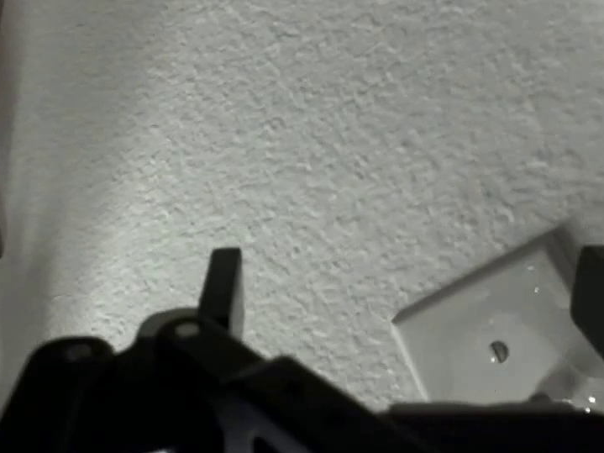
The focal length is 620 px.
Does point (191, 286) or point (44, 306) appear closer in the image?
point (191, 286)

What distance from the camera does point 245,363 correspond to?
4.11 inches

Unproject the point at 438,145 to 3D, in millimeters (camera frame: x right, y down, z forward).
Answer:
(53, -31, 237)

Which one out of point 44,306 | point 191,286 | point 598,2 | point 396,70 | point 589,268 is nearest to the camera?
point 589,268

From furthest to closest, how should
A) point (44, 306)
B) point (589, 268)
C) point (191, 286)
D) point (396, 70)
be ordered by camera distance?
point (44, 306), point (191, 286), point (396, 70), point (589, 268)

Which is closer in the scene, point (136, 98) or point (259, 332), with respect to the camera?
point (259, 332)

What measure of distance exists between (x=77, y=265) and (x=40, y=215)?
2.11 inches

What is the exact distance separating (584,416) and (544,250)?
0.392 ft

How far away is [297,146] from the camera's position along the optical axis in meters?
0.278

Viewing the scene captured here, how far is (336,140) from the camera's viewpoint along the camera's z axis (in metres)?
0.265

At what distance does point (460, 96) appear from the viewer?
233 millimetres

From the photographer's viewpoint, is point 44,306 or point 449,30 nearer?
point 449,30

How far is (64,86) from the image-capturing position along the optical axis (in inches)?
15.46

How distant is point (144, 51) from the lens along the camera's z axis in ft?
1.137

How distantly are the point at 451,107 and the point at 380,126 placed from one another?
0.101 feet

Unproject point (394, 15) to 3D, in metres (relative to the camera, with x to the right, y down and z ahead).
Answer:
(0.038, -0.087, 0.252)

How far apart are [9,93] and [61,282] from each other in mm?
151

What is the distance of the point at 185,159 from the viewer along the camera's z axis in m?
0.322

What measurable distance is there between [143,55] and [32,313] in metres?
0.183

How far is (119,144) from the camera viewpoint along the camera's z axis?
35.6 centimetres

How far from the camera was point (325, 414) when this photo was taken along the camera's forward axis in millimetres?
87

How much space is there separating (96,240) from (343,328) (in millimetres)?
178

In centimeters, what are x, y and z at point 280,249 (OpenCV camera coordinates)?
(-1.0, 1.0, 28.0)
